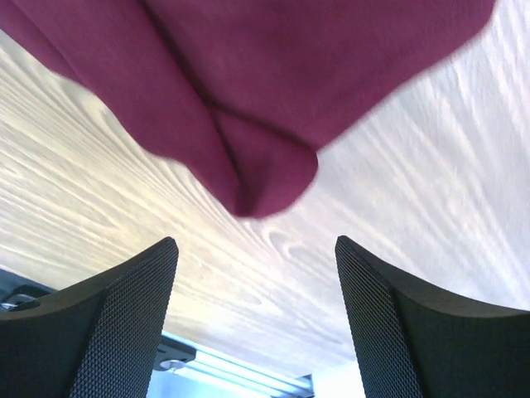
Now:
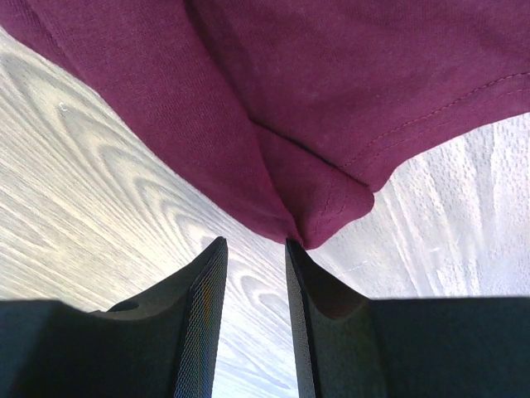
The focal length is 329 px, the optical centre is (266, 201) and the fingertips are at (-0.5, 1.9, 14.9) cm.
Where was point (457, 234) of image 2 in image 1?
[453, 165]
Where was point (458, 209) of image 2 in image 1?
[445, 141]
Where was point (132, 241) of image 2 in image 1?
[175, 213]
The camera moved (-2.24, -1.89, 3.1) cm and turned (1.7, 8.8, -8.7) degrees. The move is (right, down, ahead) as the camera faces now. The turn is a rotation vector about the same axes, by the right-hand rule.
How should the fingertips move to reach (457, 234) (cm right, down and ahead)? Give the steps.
Match in image 1: (453, 165)
Lens distortion: small
Without the rotation = (453, 165) rotated by (-1.7, -8.8, 8.7) degrees = (393, 200)
Disparity in x = 393 − 457 = -64 px
Pixels from centre = 393 − 266 = 127 px
Depth = (focal length × move right − pixels from centre × move ahead) / disparity = (329 × (-2.24) − 127 × 3.1) / (-64) = (-736.96 − 393.7) / (-64) = -1130.66 / (-64) = 17.7 cm
Right of the camera = (x − centre x) × depth / focal length = (457 − 266) × 17.7 / 329 = 10.3 cm
Down from the camera = (y − centre y) × depth / focal length = (234 − 201) × 17.7 / 329 = 1.8 cm
From the fingertips = (right, down, depth) − fingertips = (10.3, 1.8, 17.7) − (-0.5, 1.9, 14.9) = (10.8, -0.1, 2.8) cm
Between the fingers? no
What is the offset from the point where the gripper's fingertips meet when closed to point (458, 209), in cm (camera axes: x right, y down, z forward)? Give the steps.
Match in image 1: (445, 141)
Lens distortion: small
Without the rotation = (445, 141) rotated by (-1.7, -8.8, 8.7) degrees = (389, 177)
Disparity in x = 389 − 458 = -69 px
Pixels from centre = 389 − 266 = 123 px
Depth = (focal length × move right − pixels from centre × move ahead) / disparity = (329 × (-2.24) − 123 × 3.1) / (-69) = (-736.96 − 381.3) / (-69) = -1118.26 / (-69) = 16.2 cm
Right of the camera = (x − centre x) × depth / focal length = (458 − 266) × 16.2 / 329 = 9.5 cm
Down from the camera = (y − centre y) × depth / focal length = (209 − 201) × 16.2 / 329 = 0.4 cm
From the fingertips = (right, down, depth) − fingertips = (9.5, 0.4, 16.2) − (-0.5, 1.9, 14.9) = (10.0, -1.5, 1.3) cm
Between the fingers? no
